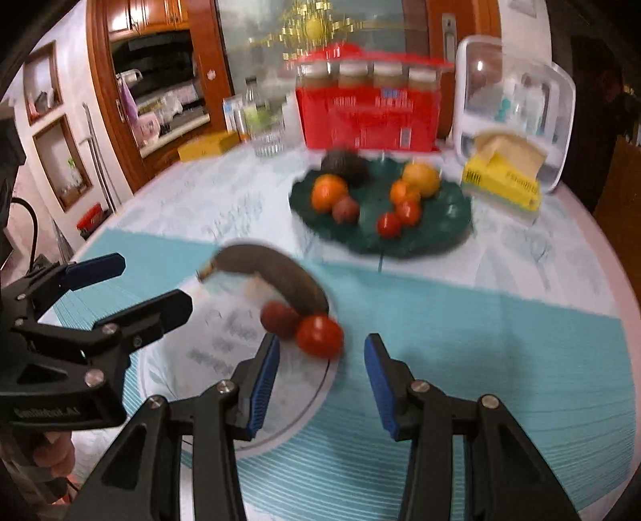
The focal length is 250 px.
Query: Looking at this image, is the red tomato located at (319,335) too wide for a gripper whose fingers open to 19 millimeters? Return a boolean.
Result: true
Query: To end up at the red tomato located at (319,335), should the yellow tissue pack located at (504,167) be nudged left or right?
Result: left
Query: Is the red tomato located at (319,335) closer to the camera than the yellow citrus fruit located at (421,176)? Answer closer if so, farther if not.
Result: closer
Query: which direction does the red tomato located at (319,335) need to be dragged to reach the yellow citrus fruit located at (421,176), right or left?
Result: right
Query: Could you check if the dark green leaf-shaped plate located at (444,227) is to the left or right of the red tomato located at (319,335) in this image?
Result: right
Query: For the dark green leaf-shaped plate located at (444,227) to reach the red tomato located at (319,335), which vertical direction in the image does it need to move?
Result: down
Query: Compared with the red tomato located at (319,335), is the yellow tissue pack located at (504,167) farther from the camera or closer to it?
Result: farther
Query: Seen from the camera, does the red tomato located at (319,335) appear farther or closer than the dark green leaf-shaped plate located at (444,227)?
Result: closer
